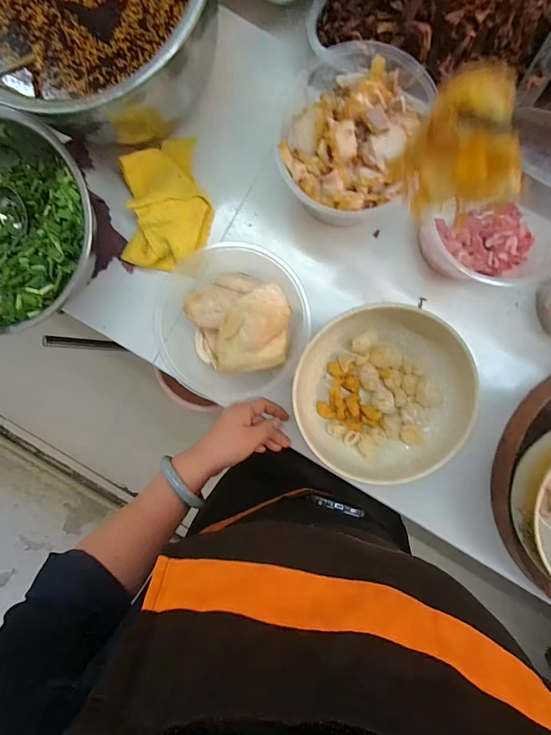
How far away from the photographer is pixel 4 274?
0.42 metres

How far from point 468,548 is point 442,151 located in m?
0.50

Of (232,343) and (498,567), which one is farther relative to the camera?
(498,567)

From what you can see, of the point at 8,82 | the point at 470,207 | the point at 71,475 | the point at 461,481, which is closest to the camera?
the point at 8,82

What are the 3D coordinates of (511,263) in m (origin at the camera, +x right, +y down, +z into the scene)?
(0.271, -0.119, 0.404)

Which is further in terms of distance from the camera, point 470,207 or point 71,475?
point 71,475

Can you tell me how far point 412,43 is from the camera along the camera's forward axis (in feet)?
1.31

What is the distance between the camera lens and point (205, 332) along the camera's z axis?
441mm

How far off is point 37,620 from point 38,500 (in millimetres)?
1053

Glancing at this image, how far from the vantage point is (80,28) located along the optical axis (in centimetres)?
36.2

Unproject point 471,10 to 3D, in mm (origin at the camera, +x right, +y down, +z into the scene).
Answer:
(213, -388, 382)

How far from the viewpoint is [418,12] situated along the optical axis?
39.2 centimetres

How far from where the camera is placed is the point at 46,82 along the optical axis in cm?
36.5

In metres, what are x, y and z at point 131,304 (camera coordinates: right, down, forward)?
(-0.209, -0.091, 0.510)

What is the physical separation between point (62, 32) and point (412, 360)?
524 millimetres

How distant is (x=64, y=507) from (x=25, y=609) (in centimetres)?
98.3

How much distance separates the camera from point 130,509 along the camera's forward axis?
1.212 ft

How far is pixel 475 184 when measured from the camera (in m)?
0.23

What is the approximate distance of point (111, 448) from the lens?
54.19 inches

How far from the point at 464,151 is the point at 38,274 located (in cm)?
44.4

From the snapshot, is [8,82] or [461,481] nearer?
[8,82]

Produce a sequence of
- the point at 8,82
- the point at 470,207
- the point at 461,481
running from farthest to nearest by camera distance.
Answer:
the point at 461,481
the point at 470,207
the point at 8,82

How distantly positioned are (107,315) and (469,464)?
56.8 cm
